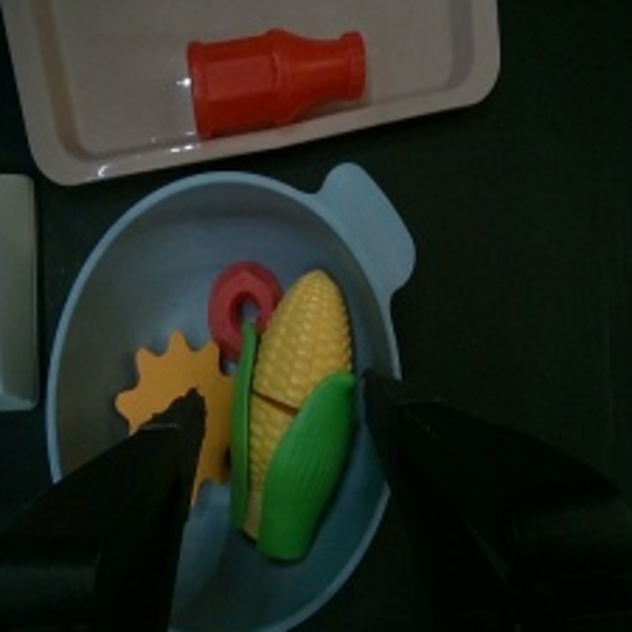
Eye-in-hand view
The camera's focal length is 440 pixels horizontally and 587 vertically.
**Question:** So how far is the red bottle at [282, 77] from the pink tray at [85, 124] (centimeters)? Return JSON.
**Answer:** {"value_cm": 9.6}

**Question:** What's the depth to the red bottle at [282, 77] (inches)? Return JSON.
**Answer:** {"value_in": 7.6}

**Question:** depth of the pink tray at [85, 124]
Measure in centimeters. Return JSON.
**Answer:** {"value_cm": 20.9}

